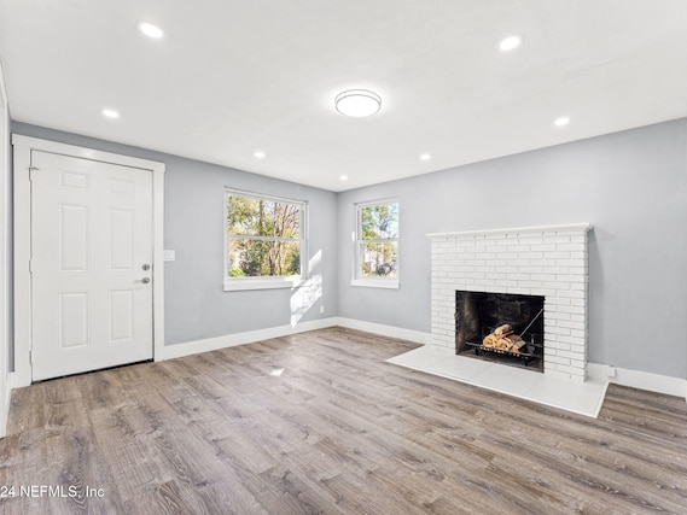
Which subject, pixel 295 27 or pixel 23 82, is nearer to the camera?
pixel 295 27

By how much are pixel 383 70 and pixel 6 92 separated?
2.80 m

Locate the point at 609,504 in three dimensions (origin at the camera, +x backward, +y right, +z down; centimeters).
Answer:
(-159, 129, 120)

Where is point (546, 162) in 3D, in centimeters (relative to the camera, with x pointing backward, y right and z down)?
(-355, 219, -103)

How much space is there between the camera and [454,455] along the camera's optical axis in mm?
2028

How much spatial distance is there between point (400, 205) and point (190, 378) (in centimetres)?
346

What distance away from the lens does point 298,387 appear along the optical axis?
3118 millimetres

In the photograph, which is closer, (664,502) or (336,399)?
(664,502)

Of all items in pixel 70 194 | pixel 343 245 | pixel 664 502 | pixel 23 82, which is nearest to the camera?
pixel 664 502

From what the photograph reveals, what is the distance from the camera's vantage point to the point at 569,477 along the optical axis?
5.90 feet

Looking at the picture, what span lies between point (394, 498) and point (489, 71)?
8.47 ft

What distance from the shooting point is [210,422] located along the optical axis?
2490mm

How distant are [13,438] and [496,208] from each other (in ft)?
15.3

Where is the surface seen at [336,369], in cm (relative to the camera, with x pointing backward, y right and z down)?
(-361, -7, 120)

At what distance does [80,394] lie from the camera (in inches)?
119

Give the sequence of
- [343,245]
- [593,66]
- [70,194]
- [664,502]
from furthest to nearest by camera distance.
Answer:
[343,245]
[70,194]
[593,66]
[664,502]

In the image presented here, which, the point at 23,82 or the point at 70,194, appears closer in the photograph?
the point at 23,82

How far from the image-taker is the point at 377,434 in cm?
228

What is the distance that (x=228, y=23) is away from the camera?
184 centimetres

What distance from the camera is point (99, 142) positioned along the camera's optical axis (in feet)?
11.9

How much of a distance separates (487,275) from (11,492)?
4073 mm

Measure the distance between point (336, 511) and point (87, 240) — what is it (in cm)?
349

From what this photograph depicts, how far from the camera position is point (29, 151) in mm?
3235
